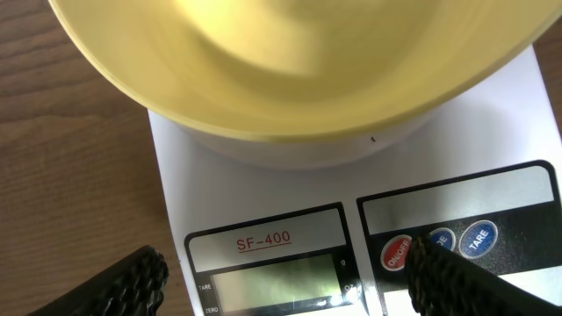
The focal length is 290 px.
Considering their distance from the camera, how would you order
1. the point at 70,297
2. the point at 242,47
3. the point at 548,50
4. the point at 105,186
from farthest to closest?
the point at 105,186 > the point at 548,50 > the point at 242,47 > the point at 70,297

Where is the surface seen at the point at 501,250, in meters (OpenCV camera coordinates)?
(0.080, 0.034, 0.103)

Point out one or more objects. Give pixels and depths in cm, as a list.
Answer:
- bowl (299, 70): 9.9 cm
- scale (264, 197): 11.3 cm

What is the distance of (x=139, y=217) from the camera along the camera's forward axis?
147 mm

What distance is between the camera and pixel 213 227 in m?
0.12

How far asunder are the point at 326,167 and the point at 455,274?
54 mm

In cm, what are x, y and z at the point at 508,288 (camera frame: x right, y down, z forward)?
(5.1, 2.9, 6.4)

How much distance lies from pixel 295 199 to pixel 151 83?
0.07 metres

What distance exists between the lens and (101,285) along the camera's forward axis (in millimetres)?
68

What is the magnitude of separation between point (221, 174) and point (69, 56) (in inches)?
4.83

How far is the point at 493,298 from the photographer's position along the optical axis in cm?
6.1

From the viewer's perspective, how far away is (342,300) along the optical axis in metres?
0.11

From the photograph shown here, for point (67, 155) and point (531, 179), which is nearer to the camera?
point (531, 179)

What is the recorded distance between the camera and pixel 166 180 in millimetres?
121

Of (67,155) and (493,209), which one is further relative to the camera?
(67,155)

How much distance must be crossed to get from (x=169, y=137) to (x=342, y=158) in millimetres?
73

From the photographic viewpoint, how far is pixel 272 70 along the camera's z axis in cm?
9.9

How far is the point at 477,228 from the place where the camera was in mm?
104
